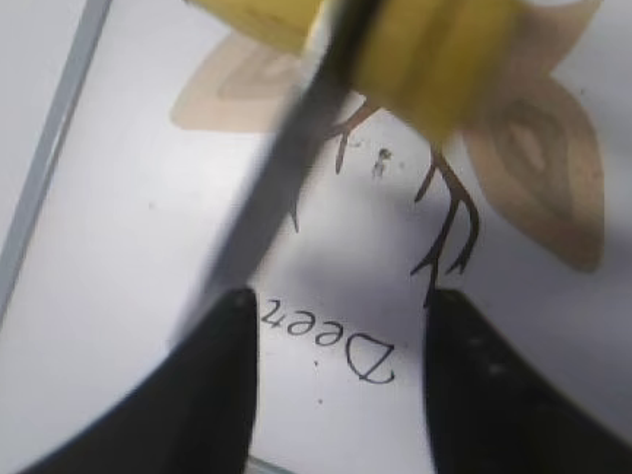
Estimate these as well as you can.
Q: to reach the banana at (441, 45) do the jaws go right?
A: Yes
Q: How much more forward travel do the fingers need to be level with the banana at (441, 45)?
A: Something like 9 centimetres.
